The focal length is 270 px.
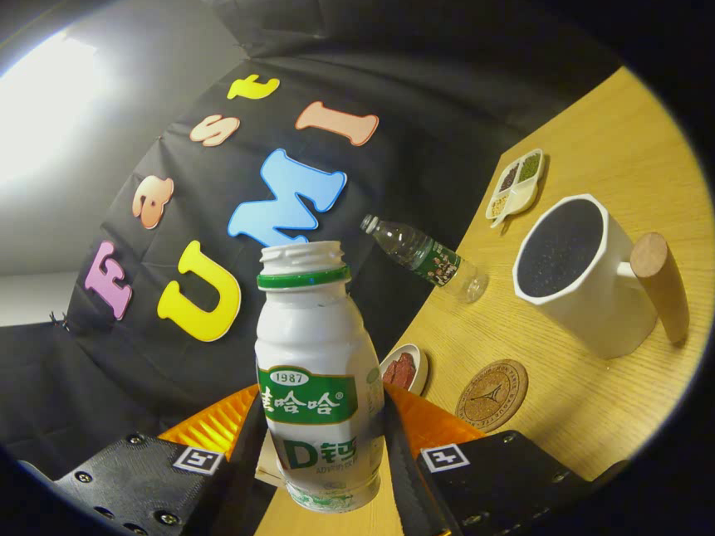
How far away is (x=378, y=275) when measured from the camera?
78.2 centimetres

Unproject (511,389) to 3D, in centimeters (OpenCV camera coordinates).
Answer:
(15.7, 13.4, 21.3)

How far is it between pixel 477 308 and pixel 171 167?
45.12 inches

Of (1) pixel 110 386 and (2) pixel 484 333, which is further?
(1) pixel 110 386

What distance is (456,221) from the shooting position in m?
0.777

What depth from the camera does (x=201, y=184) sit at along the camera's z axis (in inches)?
32.12

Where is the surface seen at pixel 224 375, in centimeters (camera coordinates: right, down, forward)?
(-43.3, 40.9, 75.8)

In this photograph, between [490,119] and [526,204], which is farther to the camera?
[490,119]

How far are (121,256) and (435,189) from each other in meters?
1.211

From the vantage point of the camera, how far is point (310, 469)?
0.088m

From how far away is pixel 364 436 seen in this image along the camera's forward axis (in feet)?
0.322

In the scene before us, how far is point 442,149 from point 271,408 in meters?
0.908

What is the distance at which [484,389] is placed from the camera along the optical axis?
252 mm

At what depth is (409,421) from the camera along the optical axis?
9.4 cm

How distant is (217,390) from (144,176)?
103.5 centimetres

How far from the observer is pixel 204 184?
0.815m

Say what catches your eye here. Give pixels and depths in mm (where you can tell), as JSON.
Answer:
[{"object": "wooden table", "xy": [601, 143]}, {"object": "white juice bottle", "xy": [314, 377], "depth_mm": 89}, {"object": "clear plastic water bottle", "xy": [425, 257]}, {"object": "round cork coaster", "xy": [492, 394], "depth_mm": 234}, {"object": "small dish", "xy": [404, 368], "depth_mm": 457}, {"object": "white octagonal cup", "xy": [580, 273]}]

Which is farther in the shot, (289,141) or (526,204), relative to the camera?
(289,141)
